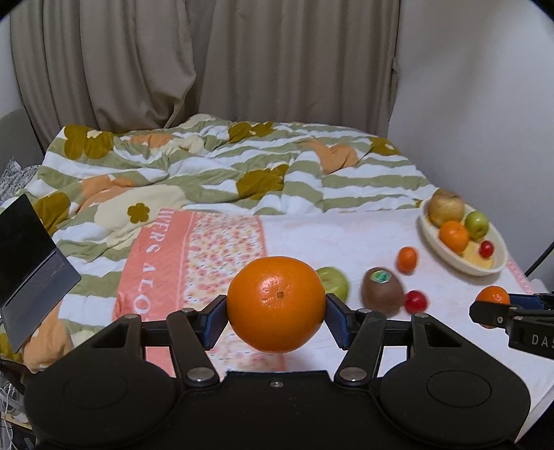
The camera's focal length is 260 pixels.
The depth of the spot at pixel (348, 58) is 1167 mm.
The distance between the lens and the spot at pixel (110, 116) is 1021 mm.
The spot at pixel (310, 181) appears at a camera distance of 778 mm.
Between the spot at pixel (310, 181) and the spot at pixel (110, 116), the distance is 1097 mm.
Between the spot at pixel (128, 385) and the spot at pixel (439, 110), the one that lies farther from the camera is the spot at pixel (439, 110).
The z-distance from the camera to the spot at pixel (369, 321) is 99 mm.
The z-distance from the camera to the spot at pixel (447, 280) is 335 mm.
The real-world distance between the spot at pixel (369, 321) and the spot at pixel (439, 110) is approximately 1269 mm.
